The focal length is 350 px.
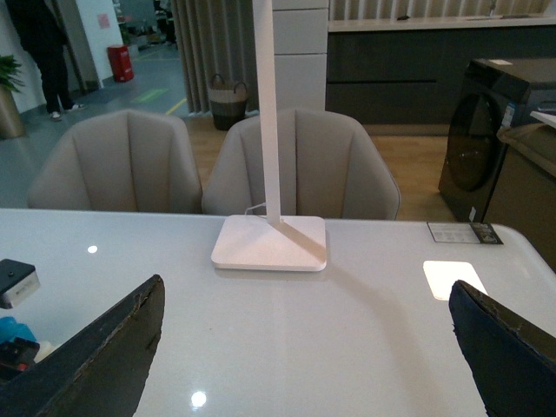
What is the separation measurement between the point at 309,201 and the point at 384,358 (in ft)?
1.733

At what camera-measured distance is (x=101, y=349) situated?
70 millimetres

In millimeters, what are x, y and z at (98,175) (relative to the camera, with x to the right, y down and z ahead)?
(-516, -106, 987)

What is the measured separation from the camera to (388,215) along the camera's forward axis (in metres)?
0.863

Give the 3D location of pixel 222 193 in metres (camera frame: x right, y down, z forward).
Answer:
(-0.140, -0.049, 0.873)

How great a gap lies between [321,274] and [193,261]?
0.255 meters

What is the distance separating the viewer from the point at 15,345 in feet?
1.244

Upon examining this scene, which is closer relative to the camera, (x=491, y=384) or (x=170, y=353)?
(x=491, y=384)

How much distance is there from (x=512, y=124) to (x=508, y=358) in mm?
1913

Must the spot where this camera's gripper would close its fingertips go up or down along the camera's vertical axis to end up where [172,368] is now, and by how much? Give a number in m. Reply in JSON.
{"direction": "down", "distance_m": 0.200}

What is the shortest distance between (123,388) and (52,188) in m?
1.049

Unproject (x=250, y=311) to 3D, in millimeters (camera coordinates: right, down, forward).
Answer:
(-46, 165, 577)

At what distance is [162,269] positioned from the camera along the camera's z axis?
66.9 cm

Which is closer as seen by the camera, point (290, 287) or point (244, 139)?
point (290, 287)

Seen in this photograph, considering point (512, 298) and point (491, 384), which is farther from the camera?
point (512, 298)

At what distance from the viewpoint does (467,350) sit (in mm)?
90

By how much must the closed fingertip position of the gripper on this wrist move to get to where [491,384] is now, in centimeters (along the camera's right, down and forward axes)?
(4.4, 1.9, -1.8)

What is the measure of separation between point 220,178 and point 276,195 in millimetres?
229

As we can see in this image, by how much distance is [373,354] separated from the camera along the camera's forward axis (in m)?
0.501

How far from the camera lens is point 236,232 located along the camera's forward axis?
2.448 ft

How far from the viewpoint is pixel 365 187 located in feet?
2.908

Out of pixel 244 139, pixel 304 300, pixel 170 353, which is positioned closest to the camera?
pixel 170 353

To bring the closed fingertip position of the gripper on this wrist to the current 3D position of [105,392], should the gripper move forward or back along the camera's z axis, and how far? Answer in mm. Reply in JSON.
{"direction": "back", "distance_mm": 29}

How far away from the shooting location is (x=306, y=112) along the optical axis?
0.927m

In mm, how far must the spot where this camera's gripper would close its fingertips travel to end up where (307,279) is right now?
550

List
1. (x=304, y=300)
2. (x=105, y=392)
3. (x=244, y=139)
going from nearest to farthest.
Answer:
1. (x=105, y=392)
2. (x=304, y=300)
3. (x=244, y=139)
